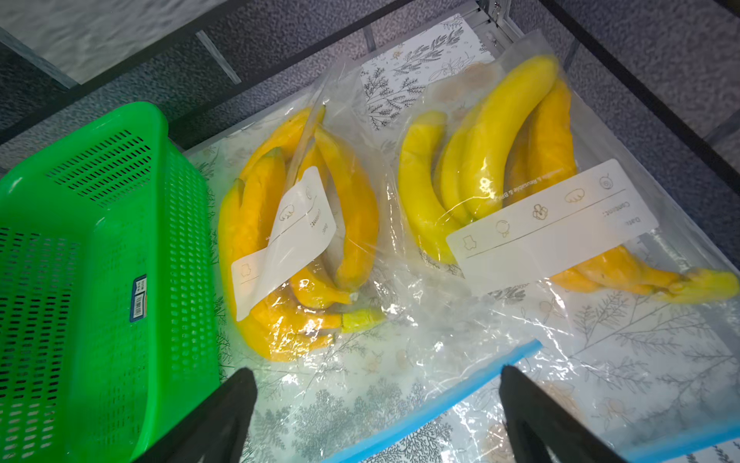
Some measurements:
Between the banana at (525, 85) and the blue zip strip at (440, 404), the object the gripper's fingertips would have to travel farther to reach is the banana.
Which way the blue zip strip moves to reach the white label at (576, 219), left or right in the image: right.
The way the white label must go, vertically in the frame, to land at the blue zip strip is down.
